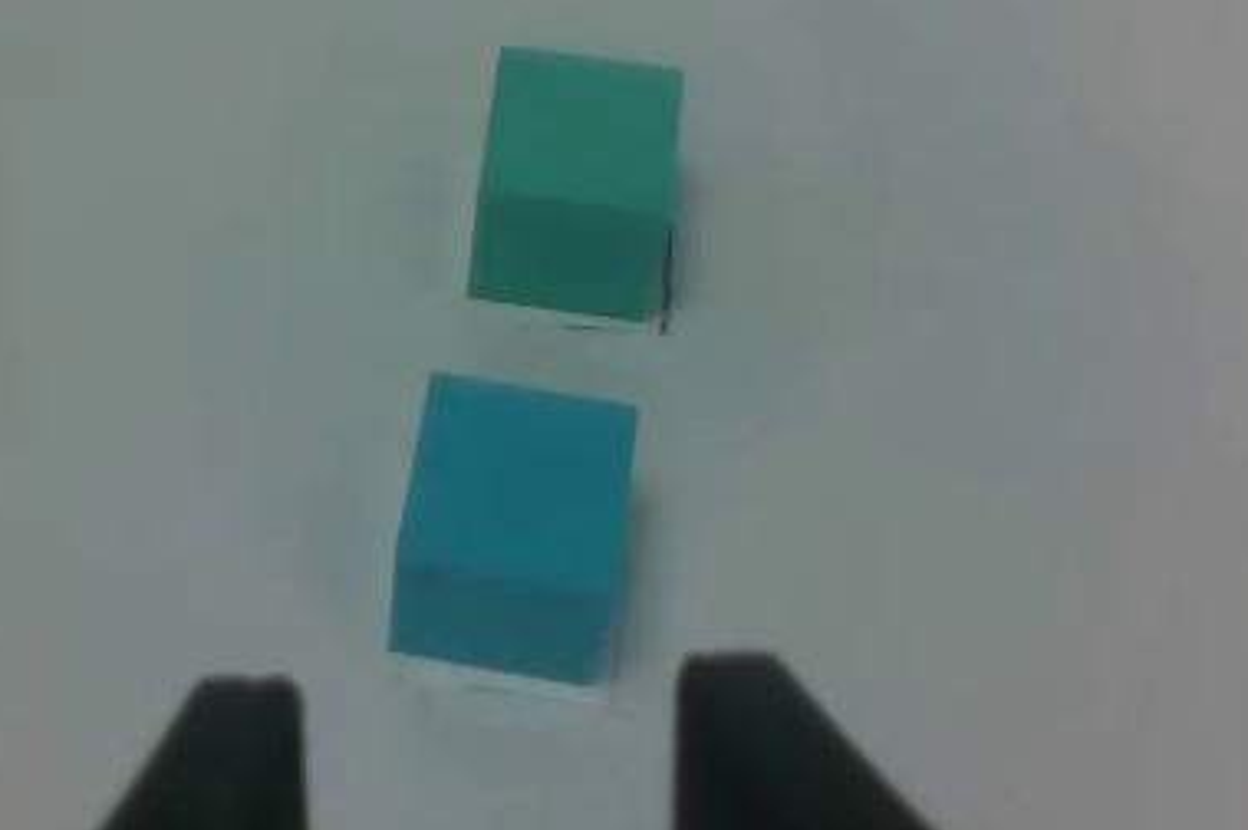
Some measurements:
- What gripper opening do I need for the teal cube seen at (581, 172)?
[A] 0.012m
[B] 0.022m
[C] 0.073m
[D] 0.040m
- D
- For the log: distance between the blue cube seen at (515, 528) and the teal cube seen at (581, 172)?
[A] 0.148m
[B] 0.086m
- B
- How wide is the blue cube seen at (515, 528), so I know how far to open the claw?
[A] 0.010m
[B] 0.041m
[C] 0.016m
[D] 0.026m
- B
